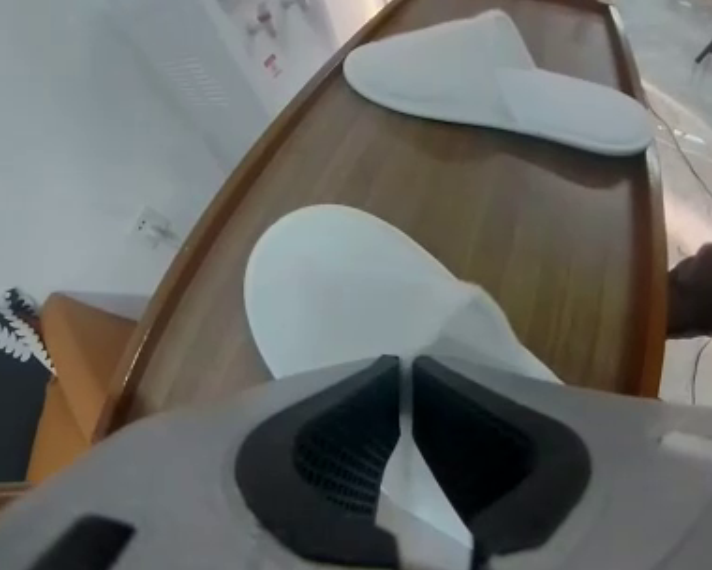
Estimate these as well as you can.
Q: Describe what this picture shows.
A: A gripper with black fingers is held over a brown wooden surface with a raised rim, on which white slippers are lying.
Q: For this image, determine the depth of point (379, 34).
A: 23.4cm.
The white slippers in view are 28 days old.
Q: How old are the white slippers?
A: The white slippers are 28 days old.
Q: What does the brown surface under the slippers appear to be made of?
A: Wood
Q: depth from camera for the table @ (553, 214)
A: 14.9cm.
Q: For point (551, 304) and point (465, 102), whose distance to the camera is larger?
A: Point (465, 102).
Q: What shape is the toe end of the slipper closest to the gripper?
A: Rounded
Q: how far away is point (613, 315) from the camera in this shot
A: 12.5cm.
